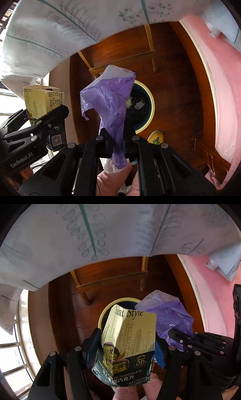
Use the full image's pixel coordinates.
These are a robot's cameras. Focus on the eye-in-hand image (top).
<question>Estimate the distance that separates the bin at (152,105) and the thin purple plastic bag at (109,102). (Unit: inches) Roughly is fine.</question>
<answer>Approximately 12 in.</answer>
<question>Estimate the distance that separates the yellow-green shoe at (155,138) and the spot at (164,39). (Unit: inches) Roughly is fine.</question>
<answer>Approximately 29 in.</answer>
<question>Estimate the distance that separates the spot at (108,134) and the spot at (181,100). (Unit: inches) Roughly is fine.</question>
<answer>Approximately 24 in.</answer>
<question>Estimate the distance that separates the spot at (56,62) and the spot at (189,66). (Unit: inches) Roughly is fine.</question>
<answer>Approximately 29 in.</answer>
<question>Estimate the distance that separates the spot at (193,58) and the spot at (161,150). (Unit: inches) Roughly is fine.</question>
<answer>Approximately 20 in.</answer>
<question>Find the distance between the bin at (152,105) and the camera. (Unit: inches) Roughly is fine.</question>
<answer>Roughly 14 in from the viewpoint.</answer>
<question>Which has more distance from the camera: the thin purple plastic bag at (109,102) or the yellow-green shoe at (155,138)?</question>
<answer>I think the yellow-green shoe.</answer>
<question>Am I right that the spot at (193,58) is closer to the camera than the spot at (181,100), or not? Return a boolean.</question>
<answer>true</answer>
